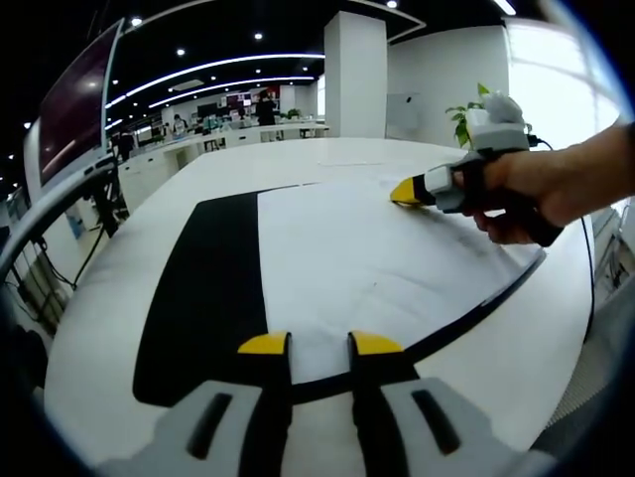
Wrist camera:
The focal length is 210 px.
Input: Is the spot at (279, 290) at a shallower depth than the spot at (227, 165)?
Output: Yes.
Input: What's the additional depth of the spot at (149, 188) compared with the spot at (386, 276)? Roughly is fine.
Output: 157 cm.
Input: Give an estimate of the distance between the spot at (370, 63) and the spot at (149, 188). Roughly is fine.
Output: 321 cm.
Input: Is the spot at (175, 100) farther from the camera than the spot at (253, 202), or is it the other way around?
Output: The spot at (175, 100).
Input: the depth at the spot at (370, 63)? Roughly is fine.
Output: 204 cm.
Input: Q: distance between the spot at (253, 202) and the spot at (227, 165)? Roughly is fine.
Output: 34 cm.
